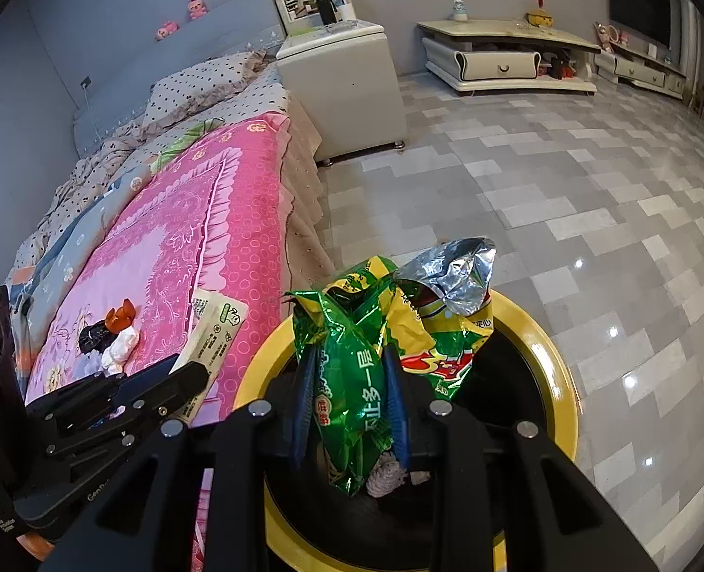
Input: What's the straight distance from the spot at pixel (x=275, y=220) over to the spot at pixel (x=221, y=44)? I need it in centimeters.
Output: 175.8 centimeters
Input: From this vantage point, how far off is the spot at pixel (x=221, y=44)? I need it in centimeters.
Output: 123.6 centimeters
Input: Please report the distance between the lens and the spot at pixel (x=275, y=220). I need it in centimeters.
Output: 46.1 centimeters
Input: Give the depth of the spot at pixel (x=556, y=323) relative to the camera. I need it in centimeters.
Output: 68.3 centimeters
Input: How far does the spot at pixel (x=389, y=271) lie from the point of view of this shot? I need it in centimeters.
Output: 14.1 centimeters
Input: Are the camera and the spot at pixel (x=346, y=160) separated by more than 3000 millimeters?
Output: nope
